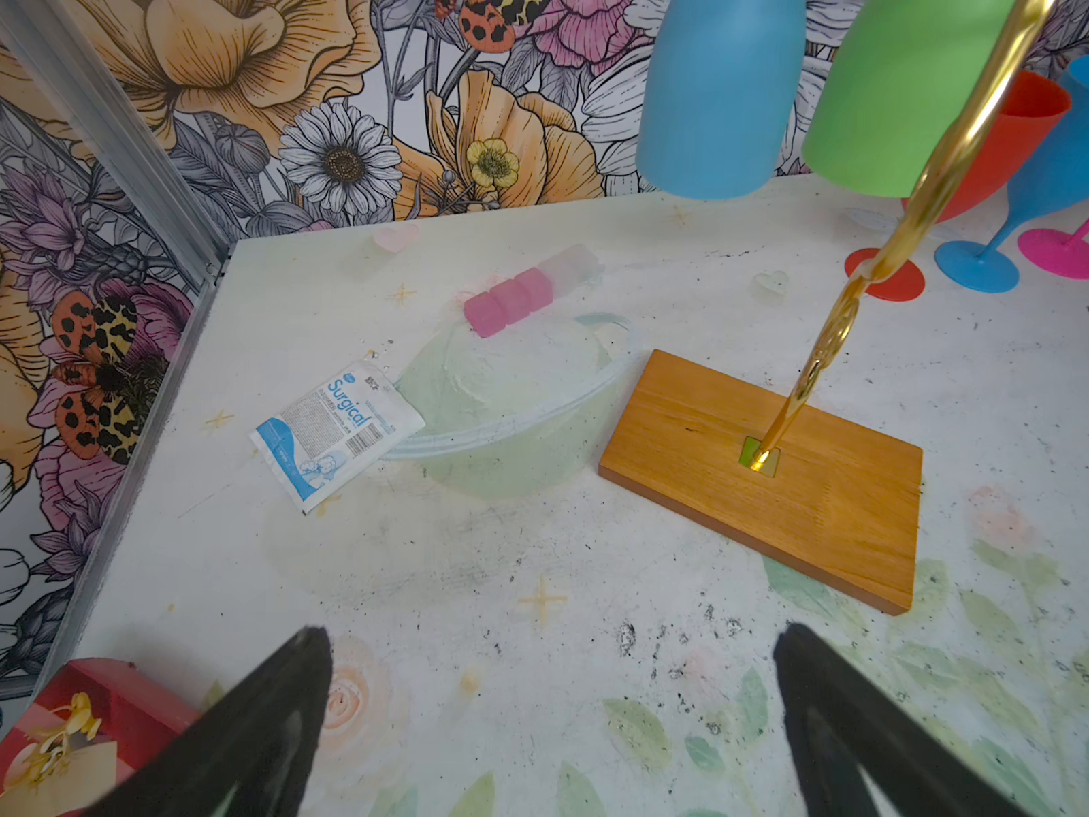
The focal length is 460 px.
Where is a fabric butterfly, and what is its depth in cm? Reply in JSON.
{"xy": [101, 415], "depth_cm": 41.1}
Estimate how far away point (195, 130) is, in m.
0.474
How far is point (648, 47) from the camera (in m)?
0.474
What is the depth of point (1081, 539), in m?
0.324
